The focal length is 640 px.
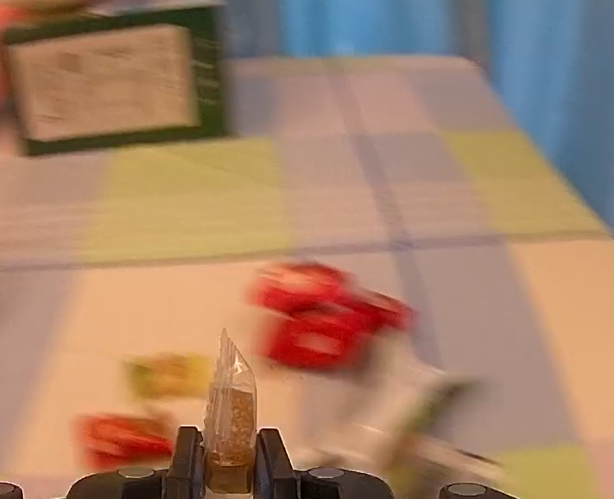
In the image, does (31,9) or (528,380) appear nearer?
(528,380)

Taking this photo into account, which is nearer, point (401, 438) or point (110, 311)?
point (401, 438)

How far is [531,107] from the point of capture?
863 mm

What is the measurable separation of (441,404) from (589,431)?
8.3 centimetres

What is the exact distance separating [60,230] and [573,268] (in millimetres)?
378

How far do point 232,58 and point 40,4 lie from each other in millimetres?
294

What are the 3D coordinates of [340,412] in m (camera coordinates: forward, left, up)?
(0.328, -0.018, -0.084)

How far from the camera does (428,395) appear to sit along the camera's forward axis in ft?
1.022

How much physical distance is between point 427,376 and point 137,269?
212 mm

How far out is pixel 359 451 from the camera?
280mm

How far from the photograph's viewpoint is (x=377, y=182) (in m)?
0.514

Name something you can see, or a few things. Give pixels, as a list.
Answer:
- clear-wrapped brown sweet [231,427]

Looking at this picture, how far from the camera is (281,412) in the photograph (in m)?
0.328

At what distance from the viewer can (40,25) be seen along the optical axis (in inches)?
19.92

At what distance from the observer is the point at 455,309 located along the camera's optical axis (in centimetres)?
39.2

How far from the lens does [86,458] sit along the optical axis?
30.1cm

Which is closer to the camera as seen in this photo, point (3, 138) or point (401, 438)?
point (401, 438)

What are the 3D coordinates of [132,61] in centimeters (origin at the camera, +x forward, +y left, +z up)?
(53.4, 14.9, 16.6)
